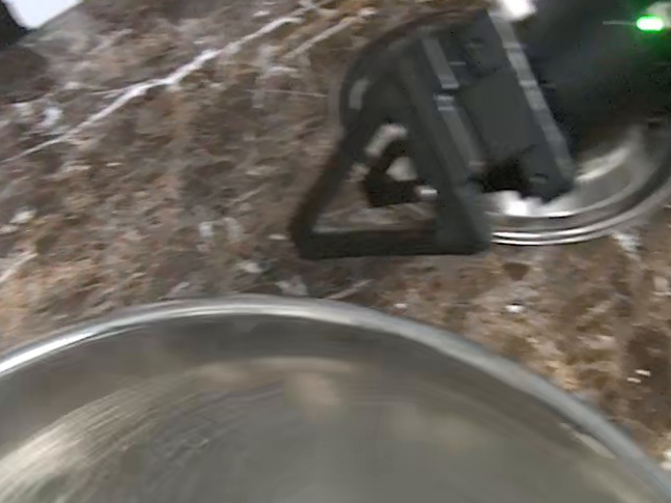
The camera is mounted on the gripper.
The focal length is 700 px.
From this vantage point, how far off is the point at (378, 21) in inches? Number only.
25.7
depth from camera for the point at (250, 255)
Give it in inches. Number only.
18.0
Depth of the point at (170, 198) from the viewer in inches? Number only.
19.4
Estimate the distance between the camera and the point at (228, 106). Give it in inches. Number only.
22.3
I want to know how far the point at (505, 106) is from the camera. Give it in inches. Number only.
9.4
